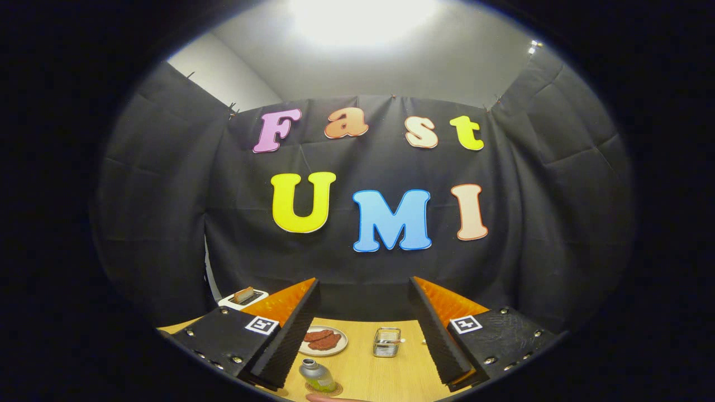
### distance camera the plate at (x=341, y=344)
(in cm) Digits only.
40.6

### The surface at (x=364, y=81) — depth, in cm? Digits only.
168.6

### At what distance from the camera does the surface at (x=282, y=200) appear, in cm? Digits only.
77.7

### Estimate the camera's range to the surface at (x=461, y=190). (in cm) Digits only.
75.2

